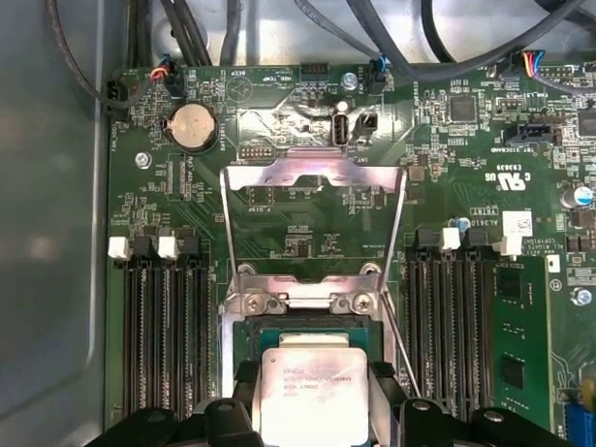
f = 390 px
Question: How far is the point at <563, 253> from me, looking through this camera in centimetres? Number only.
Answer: 17.2

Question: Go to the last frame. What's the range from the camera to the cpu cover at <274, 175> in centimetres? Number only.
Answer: 17.2

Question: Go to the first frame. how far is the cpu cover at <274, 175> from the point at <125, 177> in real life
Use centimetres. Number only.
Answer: 6.8

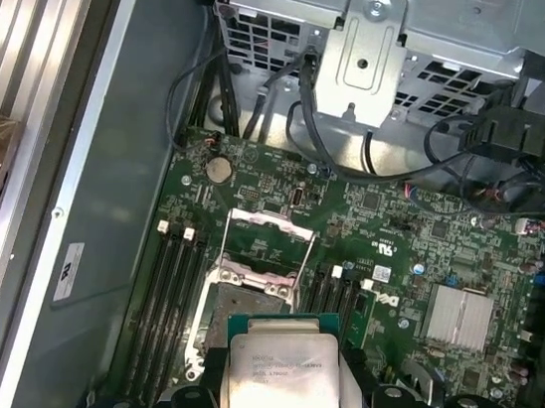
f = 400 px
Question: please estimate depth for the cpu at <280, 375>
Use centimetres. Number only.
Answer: 15.3

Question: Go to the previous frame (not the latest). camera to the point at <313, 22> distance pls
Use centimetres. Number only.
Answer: 19.4

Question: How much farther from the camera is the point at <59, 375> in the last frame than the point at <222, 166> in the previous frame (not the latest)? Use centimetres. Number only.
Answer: 5.0

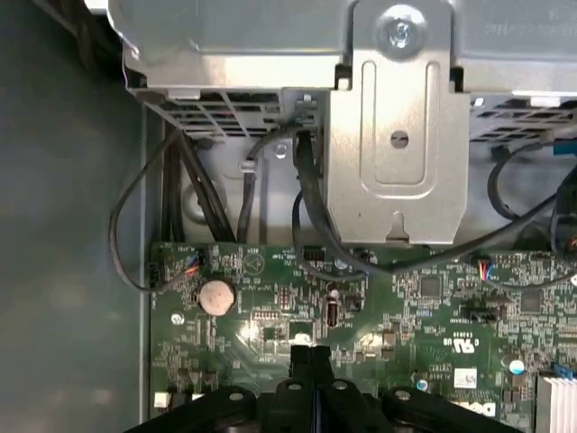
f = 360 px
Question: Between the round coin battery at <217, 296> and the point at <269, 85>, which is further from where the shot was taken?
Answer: round coin battery at <217, 296>

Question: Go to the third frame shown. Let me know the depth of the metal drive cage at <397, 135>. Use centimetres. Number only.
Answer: 12.4

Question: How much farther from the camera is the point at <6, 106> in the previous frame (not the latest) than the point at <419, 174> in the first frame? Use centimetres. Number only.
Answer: 17.1

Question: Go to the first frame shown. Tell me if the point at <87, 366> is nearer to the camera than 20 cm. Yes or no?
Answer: Yes.

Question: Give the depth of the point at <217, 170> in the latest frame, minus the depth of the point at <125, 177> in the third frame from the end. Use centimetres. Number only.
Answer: 4.9

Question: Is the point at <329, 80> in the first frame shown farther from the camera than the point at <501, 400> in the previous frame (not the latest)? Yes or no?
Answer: No.

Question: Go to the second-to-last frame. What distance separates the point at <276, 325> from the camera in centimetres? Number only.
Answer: 15.8

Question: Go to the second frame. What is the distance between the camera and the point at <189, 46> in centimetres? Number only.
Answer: 29.2

